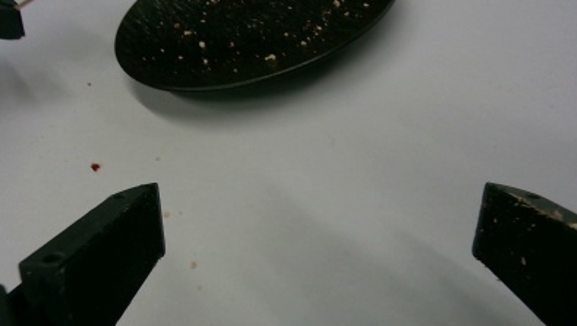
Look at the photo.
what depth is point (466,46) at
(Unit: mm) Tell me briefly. From where the picture was taken, point (466,46) is about 182 millimetres away.
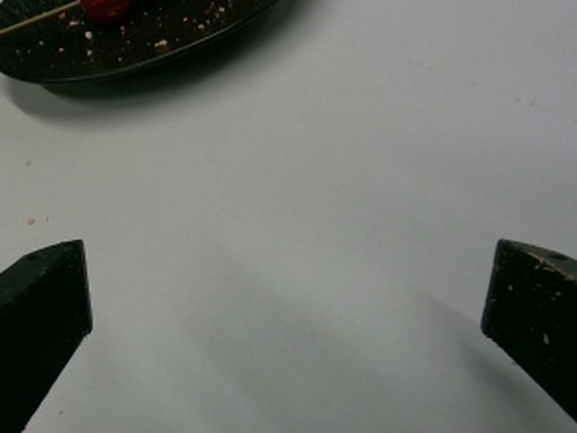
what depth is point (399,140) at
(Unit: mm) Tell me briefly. From where the picture was taken, point (399,140) is about 156 millimetres away.
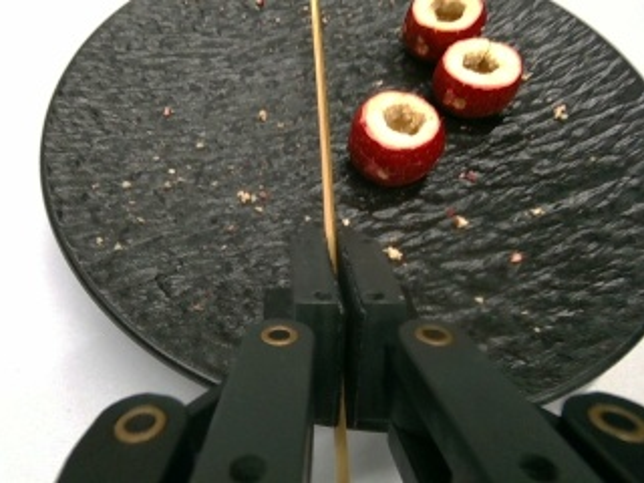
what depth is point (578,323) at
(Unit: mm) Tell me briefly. From where the picture was taken, point (578,323) is about 119 millimetres away.
